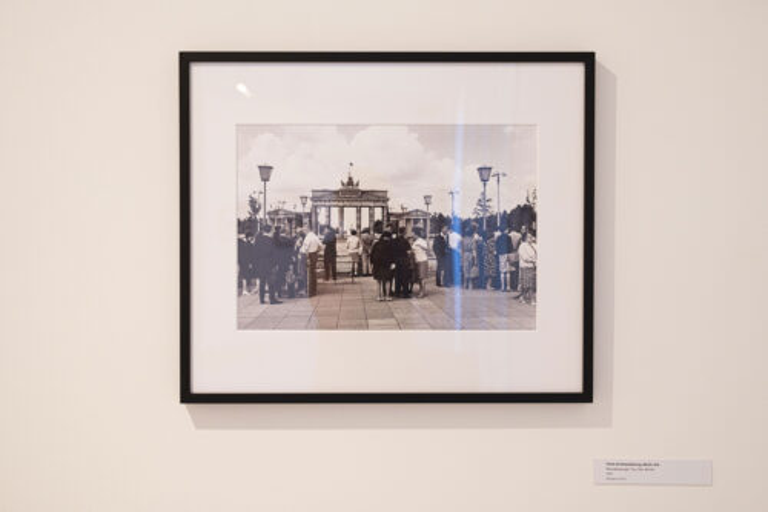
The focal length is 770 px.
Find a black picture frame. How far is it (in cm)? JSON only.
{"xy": [390, 395], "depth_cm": 112.4}
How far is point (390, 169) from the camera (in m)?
1.121
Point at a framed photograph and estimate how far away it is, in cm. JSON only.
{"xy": [386, 225], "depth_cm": 112.0}
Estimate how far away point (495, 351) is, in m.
1.126
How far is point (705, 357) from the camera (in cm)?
113.8
